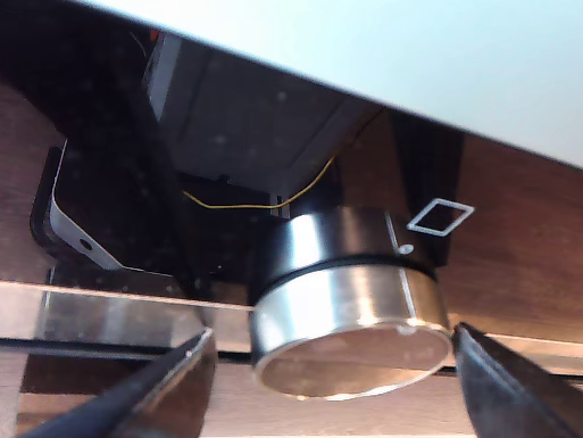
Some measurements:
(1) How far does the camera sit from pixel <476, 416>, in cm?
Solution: Depth: 11.4 centimeters.
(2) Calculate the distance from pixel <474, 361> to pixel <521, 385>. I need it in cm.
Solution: Somewhere around 1.9 centimeters.
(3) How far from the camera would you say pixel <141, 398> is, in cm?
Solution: Estimated at 9.5 centimeters.
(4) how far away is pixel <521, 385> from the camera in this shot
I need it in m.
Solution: Its depth is about 0.093 meters.
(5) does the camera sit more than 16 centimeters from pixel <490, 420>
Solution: No.
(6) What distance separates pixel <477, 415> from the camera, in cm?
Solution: Around 11.3 centimeters.
